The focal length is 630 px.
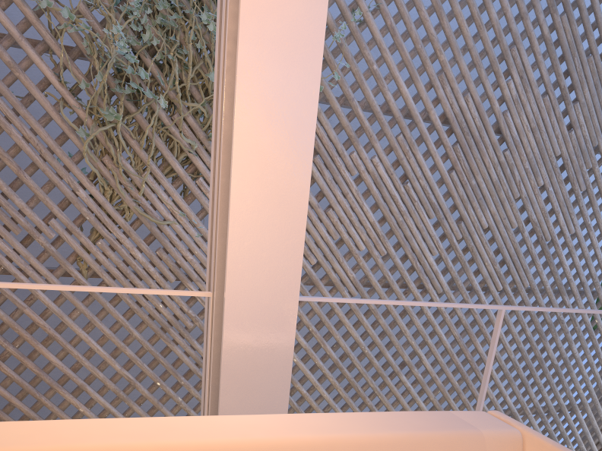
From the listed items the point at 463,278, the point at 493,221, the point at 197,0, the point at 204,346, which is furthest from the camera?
the point at 463,278

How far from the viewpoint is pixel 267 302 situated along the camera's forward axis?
4.08 feet

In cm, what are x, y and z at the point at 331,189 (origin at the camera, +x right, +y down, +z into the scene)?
(14, -15, 310)

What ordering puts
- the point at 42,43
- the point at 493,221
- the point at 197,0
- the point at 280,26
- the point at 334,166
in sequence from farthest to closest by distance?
the point at 493,221 → the point at 334,166 → the point at 197,0 → the point at 42,43 → the point at 280,26

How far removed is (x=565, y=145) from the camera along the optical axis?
3724mm

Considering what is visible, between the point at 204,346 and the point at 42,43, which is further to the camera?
the point at 42,43

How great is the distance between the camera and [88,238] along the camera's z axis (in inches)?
105

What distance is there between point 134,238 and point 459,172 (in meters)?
1.65

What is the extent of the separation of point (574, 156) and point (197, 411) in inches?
95.7

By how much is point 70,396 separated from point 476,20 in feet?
8.10

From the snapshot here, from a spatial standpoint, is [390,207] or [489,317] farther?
[489,317]

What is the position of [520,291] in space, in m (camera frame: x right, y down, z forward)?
(1.25, 0.37, 3.71)

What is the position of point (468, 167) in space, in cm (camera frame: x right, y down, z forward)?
(83, -26, 343)

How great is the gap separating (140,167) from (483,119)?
1.70 meters

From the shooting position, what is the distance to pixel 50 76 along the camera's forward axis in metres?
2.54

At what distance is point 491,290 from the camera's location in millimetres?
3607

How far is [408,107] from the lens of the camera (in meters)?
3.25

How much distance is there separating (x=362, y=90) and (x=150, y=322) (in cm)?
137

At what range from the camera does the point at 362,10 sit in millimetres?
3094

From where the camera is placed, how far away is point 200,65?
2.78 m

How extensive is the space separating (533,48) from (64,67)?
2186mm

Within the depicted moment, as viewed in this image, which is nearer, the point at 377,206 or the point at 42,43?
the point at 42,43

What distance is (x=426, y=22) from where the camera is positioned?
3.24 meters
